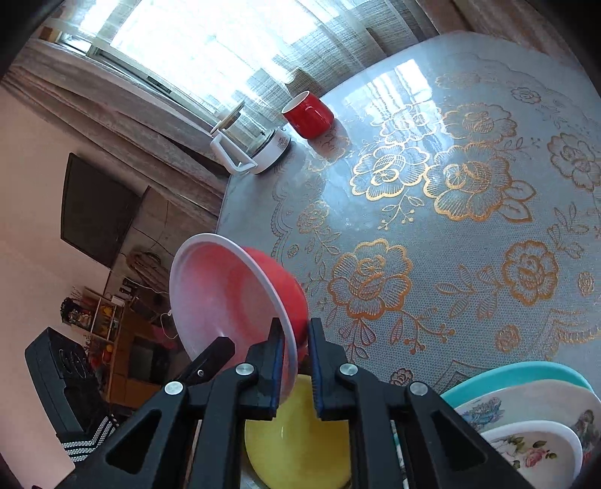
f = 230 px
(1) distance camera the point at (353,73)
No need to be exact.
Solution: about 65 cm
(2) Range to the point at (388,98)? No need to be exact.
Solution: about 34 cm
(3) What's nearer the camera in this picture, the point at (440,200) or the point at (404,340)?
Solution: the point at (404,340)
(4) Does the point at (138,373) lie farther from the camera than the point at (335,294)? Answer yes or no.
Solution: yes
